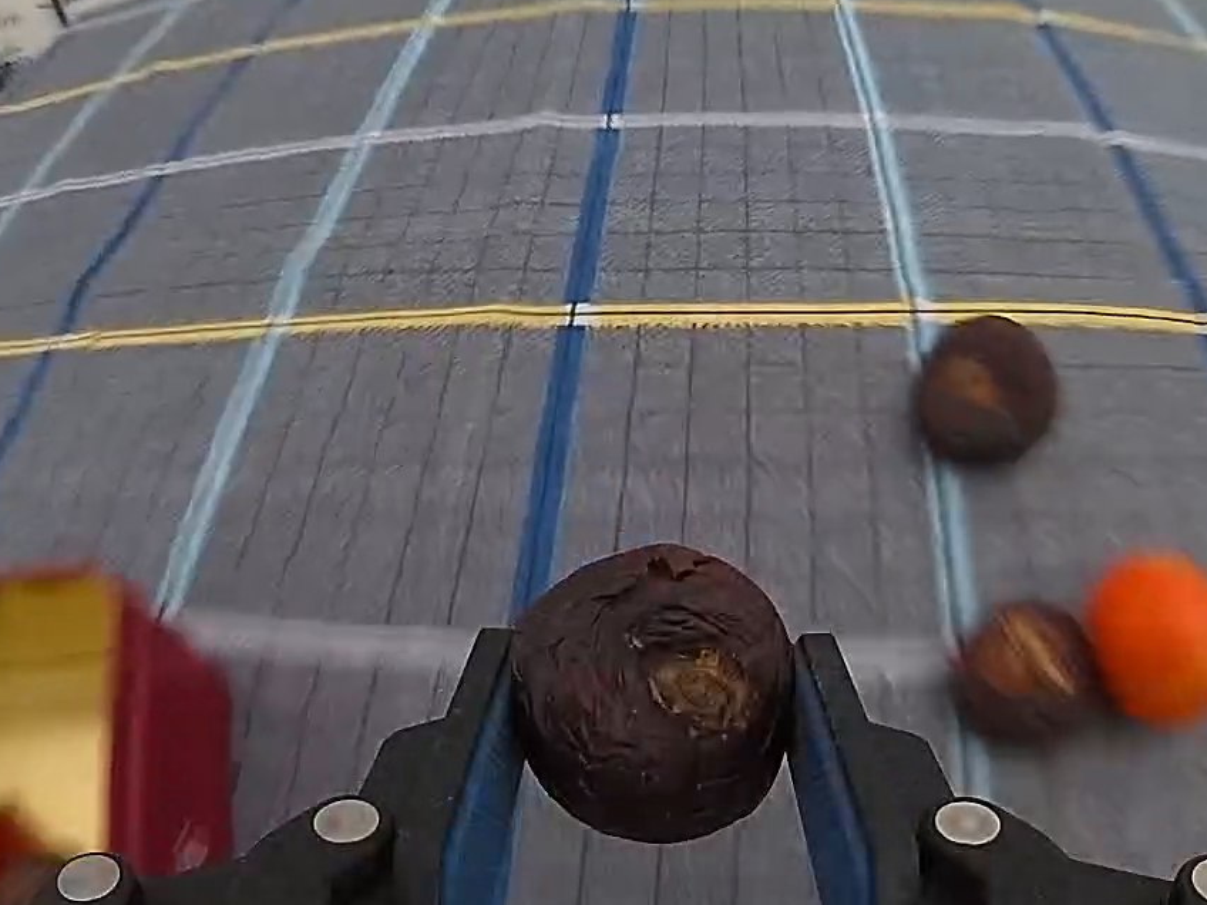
Query: How wide is the dark fruit located at (651, 668), so I know how far to open the claw?
[A] 33 mm
[B] 63 mm
Result: [A]
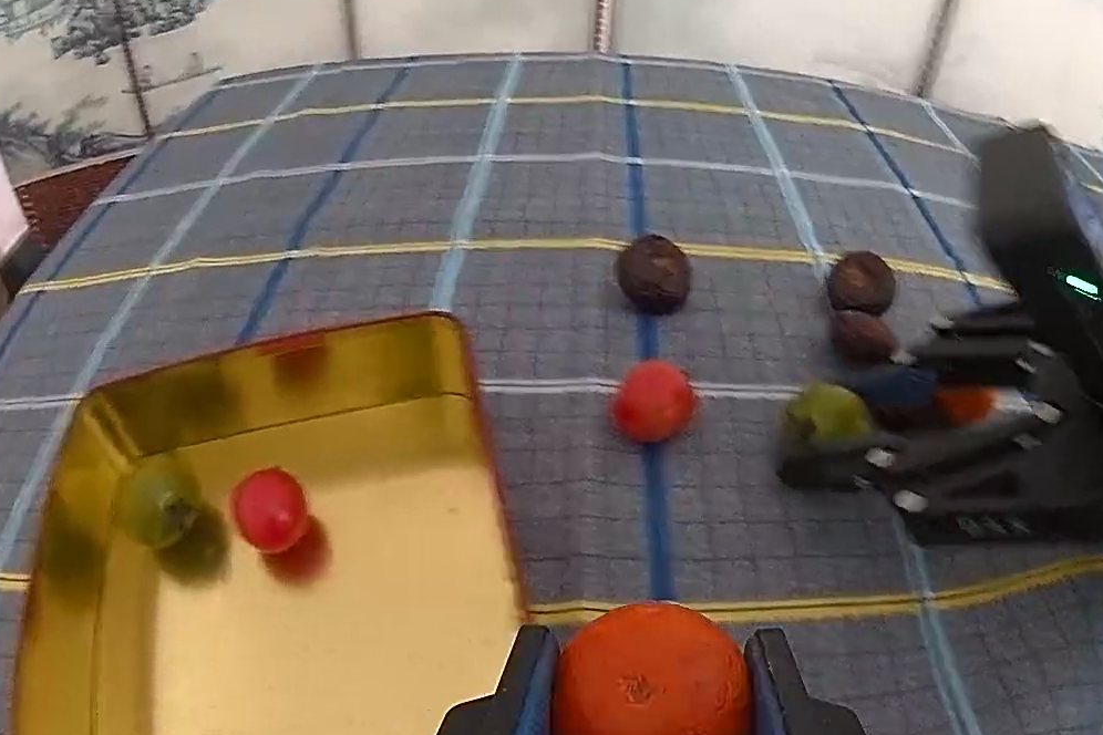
Query: How wide is the red fruit located at (653, 405), so I know how far to open the claw?
[A] 31 mm
[B] 7 mm
[C] 15 mm
[D] 3 mm
Result: [A]
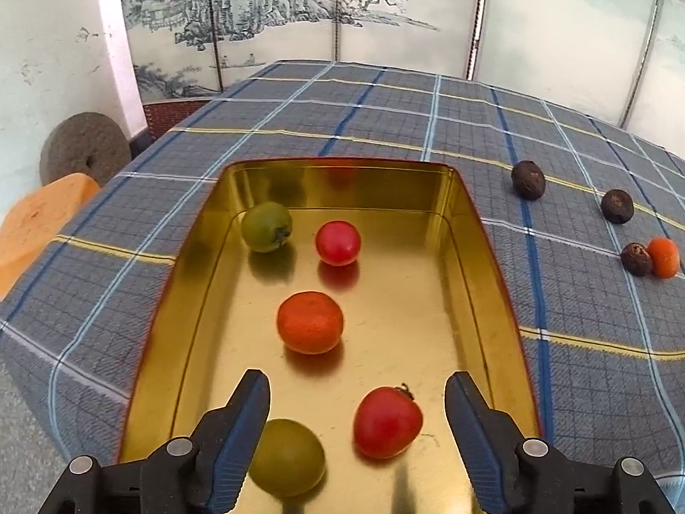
Query: How wide is the small red tomato located at (387, 420), so I know how far to open the claw?
[A] 7 mm
[B] 33 mm
[C] 20 mm
[D] 12 mm
Result: [B]
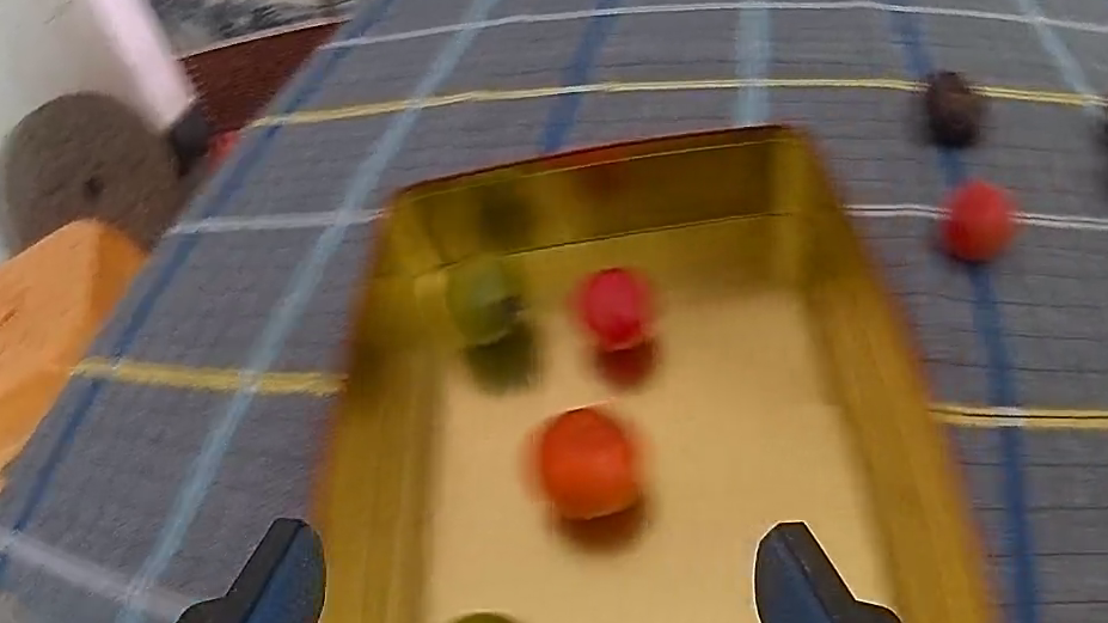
Query: How wide is the red tomato located at (589, 456), so I know how far to open the claw?
[A] 57 mm
[B] 31 mm
[C] 105 mm
[D] 193 mm
Result: [B]
